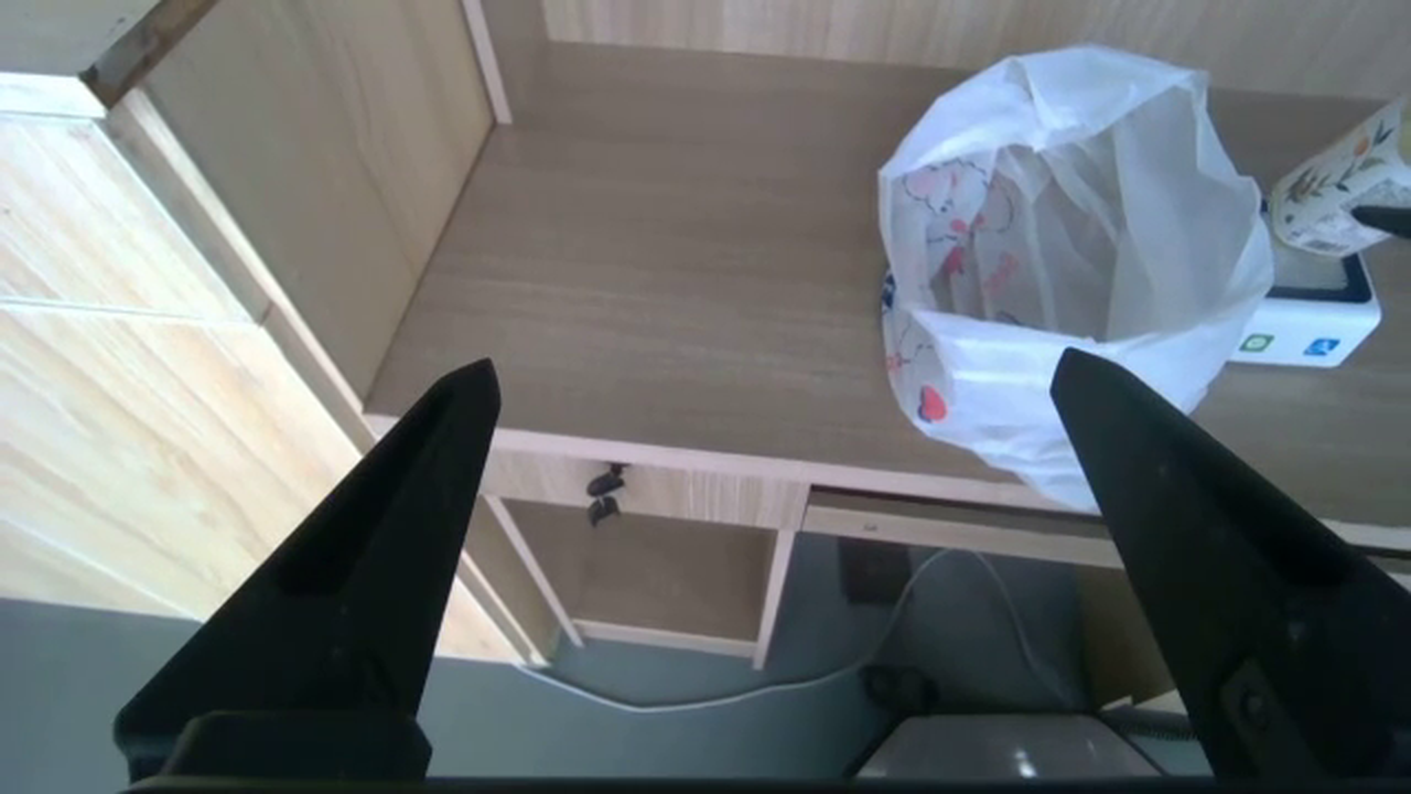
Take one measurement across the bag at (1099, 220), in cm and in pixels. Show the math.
True span ≈ 29.1 cm
Opposite edges: (906, 414), (1207, 113)
Apparent span = √((1207 − 906)² + (414 − 113)²) = 426 px
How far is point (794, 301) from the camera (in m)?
0.569
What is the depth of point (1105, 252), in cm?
56.6
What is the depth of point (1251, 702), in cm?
8.3
